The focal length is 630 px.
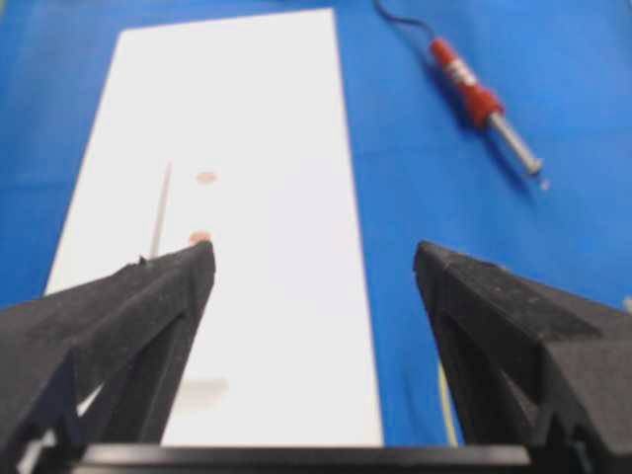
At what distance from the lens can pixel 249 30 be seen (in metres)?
0.599

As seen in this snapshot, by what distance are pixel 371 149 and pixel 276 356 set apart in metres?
0.198

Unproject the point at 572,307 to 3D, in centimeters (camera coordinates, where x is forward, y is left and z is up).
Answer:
(9.7, -4.1, -1.2)

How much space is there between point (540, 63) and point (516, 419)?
0.501m

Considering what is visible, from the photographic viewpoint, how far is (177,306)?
0.416ft

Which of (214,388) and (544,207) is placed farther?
(544,207)

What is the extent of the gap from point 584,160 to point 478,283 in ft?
1.338

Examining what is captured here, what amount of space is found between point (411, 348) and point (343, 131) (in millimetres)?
195

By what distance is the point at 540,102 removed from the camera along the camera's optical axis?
51.8 centimetres

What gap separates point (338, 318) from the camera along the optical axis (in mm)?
393

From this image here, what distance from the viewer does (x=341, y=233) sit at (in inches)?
17.16

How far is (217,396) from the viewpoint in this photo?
0.360 m

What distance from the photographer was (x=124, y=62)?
57.8 cm

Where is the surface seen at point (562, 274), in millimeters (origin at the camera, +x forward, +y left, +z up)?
(412, -169, -27)

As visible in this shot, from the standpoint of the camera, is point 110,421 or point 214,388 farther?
point 214,388

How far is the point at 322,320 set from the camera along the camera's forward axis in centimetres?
39.3

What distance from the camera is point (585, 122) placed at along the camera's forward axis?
19.61 inches

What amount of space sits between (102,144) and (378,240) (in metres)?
0.236

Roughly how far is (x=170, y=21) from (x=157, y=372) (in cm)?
57.0

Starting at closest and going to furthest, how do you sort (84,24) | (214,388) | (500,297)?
(500,297), (214,388), (84,24)

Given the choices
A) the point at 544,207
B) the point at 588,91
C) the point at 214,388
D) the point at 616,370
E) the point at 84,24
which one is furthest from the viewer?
the point at 84,24

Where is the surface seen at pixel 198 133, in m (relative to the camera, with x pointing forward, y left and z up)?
(0.504, 0.085, 0.080)

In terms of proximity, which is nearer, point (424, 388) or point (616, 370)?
point (616, 370)
